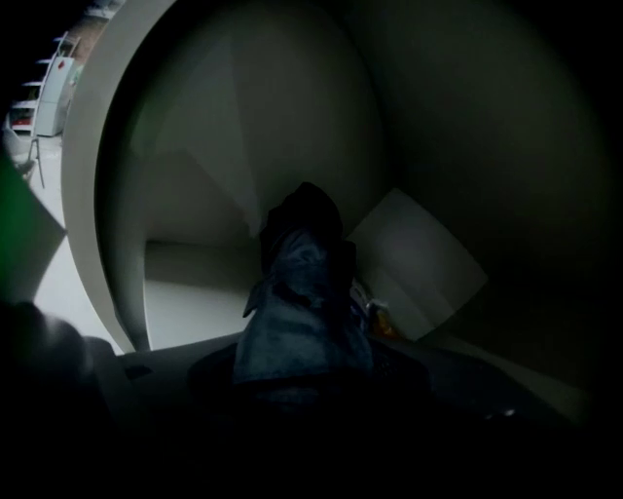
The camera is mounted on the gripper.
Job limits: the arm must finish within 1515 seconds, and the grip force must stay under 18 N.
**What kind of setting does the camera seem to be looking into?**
It seems to be looking into a dim space with plain, pale grey walls, with a brighter area visible outside at the upper left.

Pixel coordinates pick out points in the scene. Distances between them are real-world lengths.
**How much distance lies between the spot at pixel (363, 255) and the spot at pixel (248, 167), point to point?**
10.8 inches

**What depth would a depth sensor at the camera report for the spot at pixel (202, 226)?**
4.7 inches

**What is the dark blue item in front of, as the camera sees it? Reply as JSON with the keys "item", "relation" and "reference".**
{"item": "dark blue item", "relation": "in front of", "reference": "pale grey walls"}

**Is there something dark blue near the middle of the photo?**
Yes, there is a dark blue, fabric-like item near the middle.

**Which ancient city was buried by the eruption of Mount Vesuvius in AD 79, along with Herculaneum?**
Pompeii was buried by that eruption along with Herculaneum.

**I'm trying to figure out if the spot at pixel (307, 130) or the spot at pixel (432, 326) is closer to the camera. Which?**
the spot at pixel (307, 130)

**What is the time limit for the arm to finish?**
The arm must finish within 1515 seconds.

